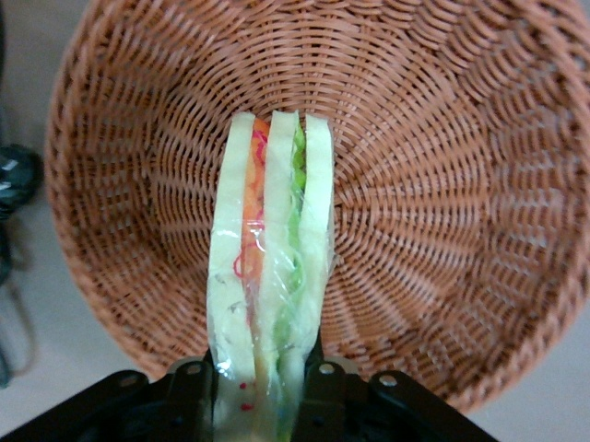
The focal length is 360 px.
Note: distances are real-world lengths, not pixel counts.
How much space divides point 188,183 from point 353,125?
111 mm

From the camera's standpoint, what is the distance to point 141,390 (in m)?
0.108

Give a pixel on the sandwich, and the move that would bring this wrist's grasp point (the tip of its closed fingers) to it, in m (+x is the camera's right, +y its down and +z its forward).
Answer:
(267, 275), offset (0.001, -0.034, -0.032)

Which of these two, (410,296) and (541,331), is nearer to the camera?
(541,331)

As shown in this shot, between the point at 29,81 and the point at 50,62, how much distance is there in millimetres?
22

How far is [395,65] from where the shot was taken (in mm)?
198

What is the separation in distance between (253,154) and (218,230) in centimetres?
3.5

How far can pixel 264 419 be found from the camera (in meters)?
0.124

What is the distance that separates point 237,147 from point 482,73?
130mm

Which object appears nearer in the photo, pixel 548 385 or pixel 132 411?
pixel 132 411

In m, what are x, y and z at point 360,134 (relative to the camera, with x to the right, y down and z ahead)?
(0.038, -0.054, 0.212)

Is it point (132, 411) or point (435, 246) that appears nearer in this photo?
point (132, 411)

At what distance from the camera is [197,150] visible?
0.227 metres

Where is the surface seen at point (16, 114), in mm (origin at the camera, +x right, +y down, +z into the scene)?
(-200, -79, 252)

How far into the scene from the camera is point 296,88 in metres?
0.209

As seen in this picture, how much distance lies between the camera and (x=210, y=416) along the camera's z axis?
11.6 centimetres

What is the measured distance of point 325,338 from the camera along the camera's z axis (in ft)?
0.828

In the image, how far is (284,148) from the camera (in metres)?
0.147
